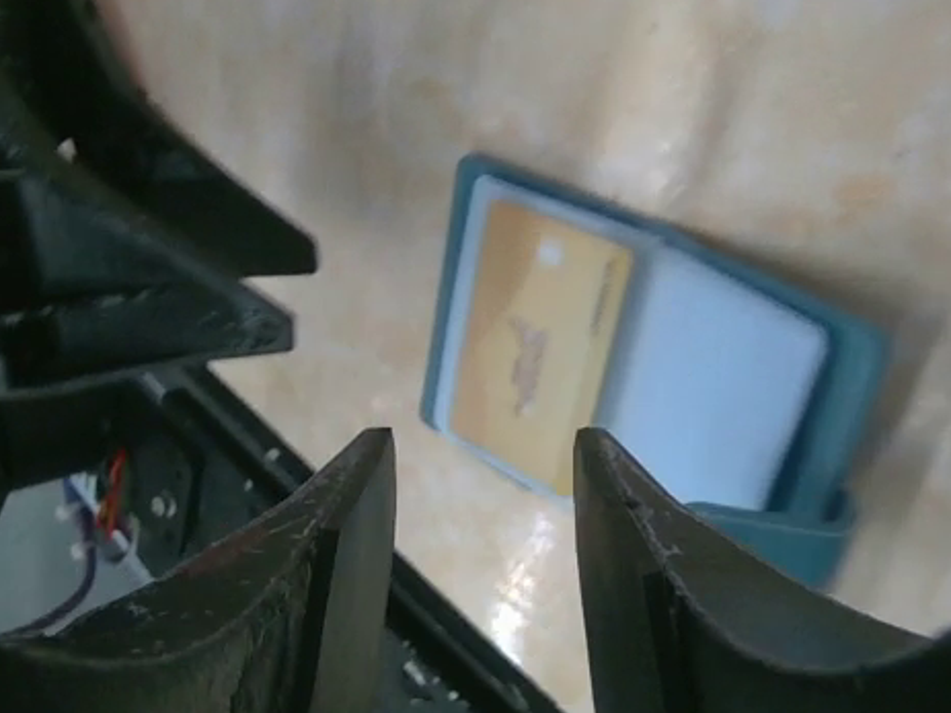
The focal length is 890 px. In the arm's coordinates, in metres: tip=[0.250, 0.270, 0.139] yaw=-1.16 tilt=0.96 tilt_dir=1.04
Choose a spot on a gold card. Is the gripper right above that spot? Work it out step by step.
Gold card: at (553, 272)
Going straight down, the gripper lands at: (748, 358)
Gap right in the picture: about -0.070 m
Gap up in the picture: about 0.017 m
Picture right, in the arm's axes = (cos(yaw), sin(yaw)) = (cos(-1.16), sin(-1.16)) = (0.399, -0.917)
Picture up, in the arm's axes = (-sin(yaw), cos(yaw)) = (0.917, 0.399)
Move = gap right * picture right + gap up * picture up = -0.070 * (0.399, -0.917) + 0.017 * (0.917, 0.399) = (-0.012, 0.071) m
Goal = tip + move = (0.250, 0.270) + (-0.012, 0.071) = (0.238, 0.341) m
Length of the move = sqrt((-0.012)^2 + 0.071^2) = 0.072 m
Lined up (within 0.02 m)? 0.072 >= 0.02, so no
